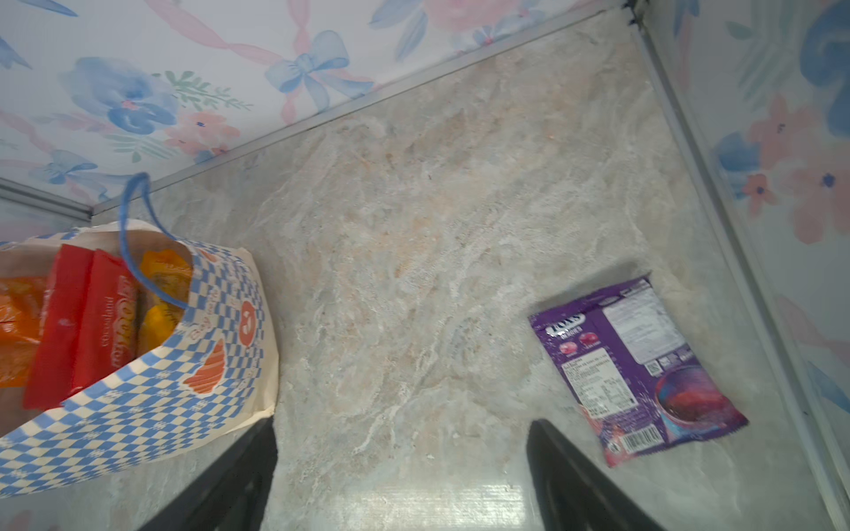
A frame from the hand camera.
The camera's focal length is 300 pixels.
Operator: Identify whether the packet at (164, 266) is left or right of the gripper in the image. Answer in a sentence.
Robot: In this image, the packet at (164, 266) sits on the gripper's left.
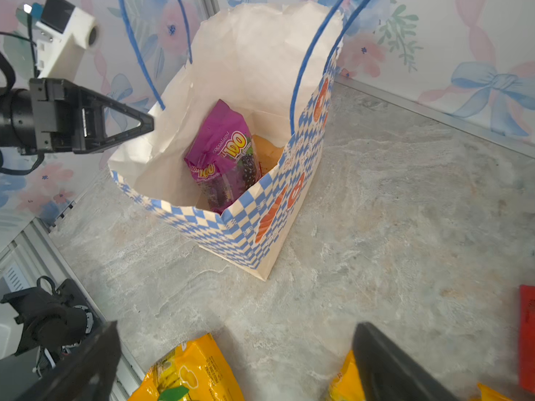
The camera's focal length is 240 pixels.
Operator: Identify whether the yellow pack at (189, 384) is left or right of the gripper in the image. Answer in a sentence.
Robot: In this image, the yellow pack at (189, 384) sits on the gripper's left.
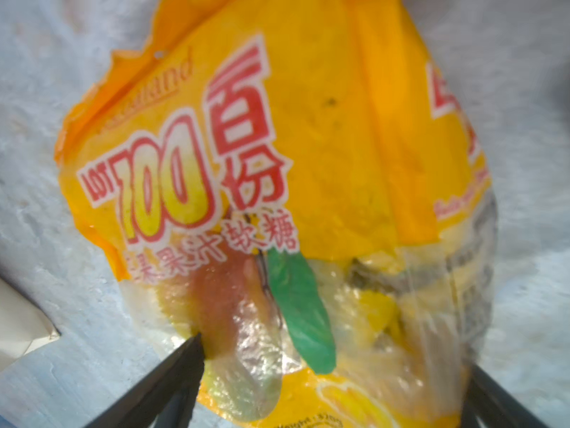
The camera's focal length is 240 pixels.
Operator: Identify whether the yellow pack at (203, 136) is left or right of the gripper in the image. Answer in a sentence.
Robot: In this image, the yellow pack at (203, 136) sits on the gripper's left.
